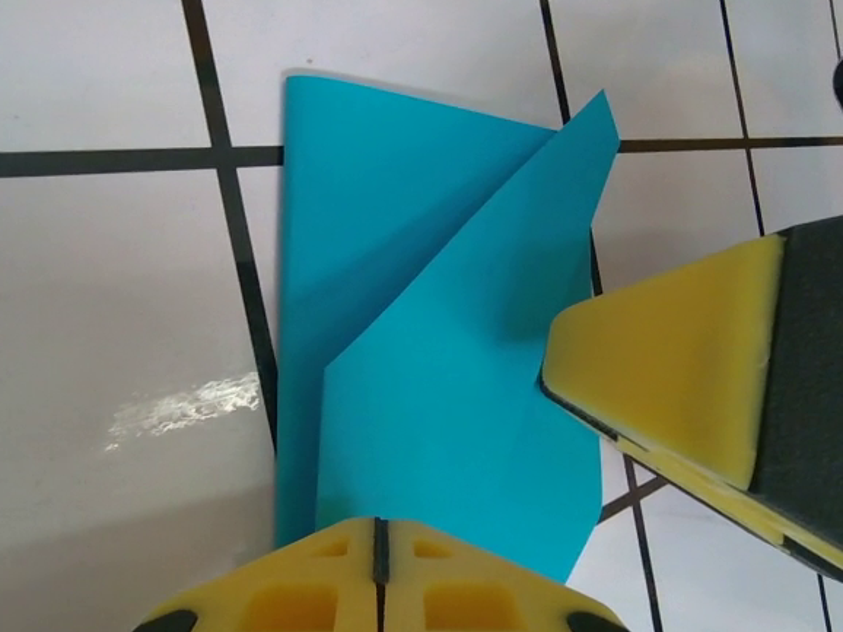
Calculate the end-effector-frame translation, excluding approach, that aligns the gripper with the teal-blue paper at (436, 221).
A) right by 1.3 centimeters, down by 3.7 centimeters
B) right by 1.3 centimeters, up by 3.7 centimeters
B
how far do I still have to push forward to be even with the teal-blue paper
A) 4.1 centimeters
B) 6.1 centimeters
B
